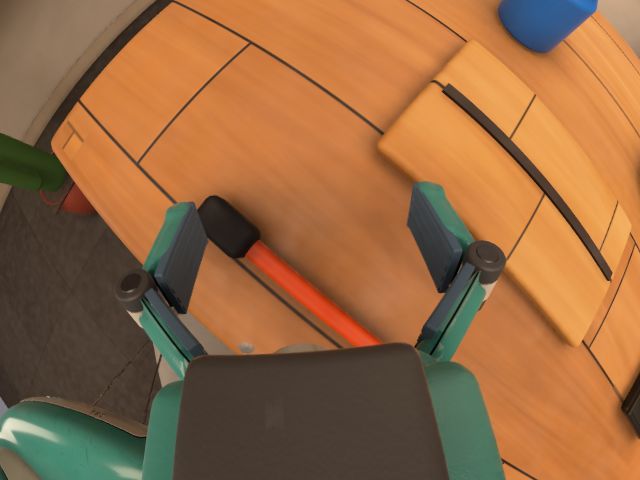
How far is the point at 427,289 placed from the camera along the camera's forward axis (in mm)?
180

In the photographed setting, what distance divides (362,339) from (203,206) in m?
0.116

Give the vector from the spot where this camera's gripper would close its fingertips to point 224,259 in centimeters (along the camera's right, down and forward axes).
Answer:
(-5.1, 2.5, 4.4)

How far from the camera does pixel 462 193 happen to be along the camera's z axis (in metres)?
0.168

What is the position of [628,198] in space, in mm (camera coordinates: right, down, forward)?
(301, -40, 186)

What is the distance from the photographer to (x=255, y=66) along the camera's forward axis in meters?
0.185

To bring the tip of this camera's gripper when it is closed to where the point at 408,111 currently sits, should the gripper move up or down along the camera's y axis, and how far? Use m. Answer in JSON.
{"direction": "up", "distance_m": 0.066}

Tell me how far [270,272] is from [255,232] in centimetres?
2.4

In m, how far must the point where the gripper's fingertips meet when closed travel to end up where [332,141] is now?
0.070

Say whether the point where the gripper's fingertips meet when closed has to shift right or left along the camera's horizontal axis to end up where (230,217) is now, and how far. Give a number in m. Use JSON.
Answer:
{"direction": "left", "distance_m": 0.041}

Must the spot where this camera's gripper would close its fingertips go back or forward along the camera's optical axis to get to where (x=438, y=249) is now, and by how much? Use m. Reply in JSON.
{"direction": "back", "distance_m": 0.028}

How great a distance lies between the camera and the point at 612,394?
0.581ft

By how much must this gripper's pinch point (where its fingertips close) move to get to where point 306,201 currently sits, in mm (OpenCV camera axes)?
(-1, -10, 46)

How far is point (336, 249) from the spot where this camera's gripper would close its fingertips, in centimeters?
5.1

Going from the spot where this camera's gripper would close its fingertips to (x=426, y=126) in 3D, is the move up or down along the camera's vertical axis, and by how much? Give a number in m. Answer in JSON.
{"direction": "up", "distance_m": 0.056}

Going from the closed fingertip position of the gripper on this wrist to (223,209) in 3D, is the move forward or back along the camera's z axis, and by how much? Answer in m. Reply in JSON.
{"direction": "forward", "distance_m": 0.022}

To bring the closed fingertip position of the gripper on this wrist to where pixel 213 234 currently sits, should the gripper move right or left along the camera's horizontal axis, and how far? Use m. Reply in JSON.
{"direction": "left", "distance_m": 0.050}

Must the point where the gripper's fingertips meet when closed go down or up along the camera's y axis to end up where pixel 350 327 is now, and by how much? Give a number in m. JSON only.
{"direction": "down", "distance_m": 0.062}

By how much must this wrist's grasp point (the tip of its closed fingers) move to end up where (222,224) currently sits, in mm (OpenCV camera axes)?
(-45, 5, 21)
